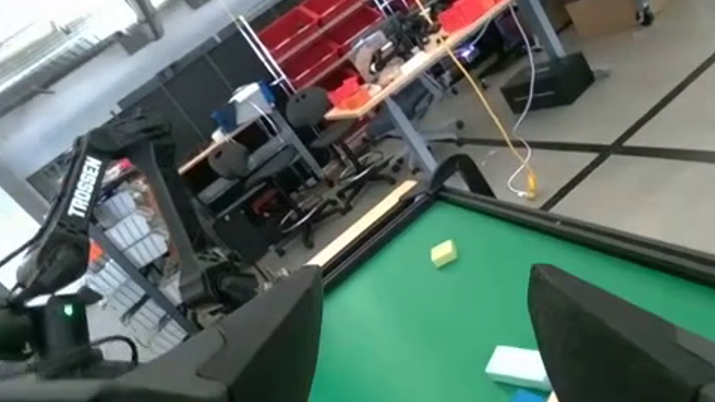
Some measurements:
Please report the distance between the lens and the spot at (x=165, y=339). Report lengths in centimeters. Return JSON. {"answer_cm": 271.4}
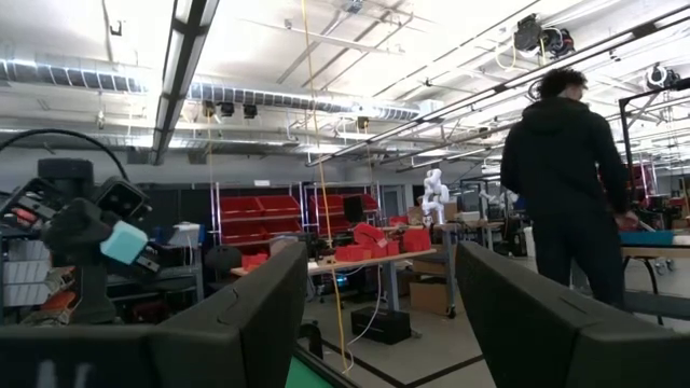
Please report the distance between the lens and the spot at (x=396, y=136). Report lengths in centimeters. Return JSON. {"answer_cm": 536.7}
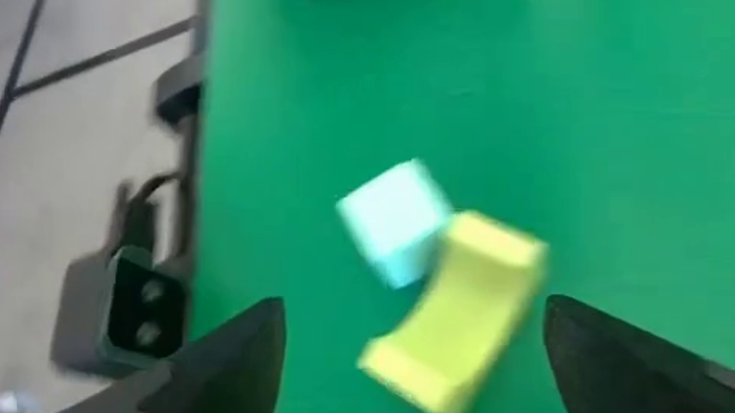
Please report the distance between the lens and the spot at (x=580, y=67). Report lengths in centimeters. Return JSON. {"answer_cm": 21.6}
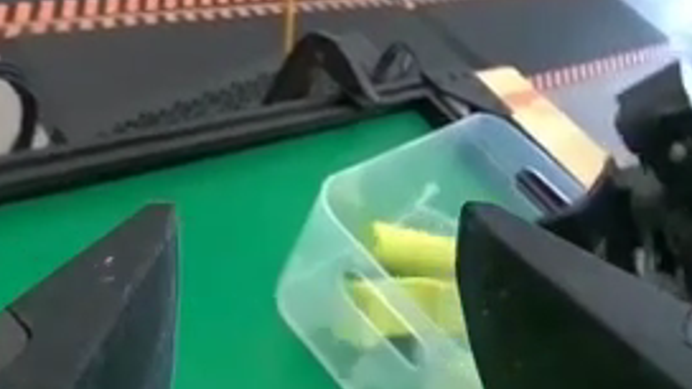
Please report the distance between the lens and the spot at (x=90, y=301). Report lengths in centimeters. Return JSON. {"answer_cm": 7.6}
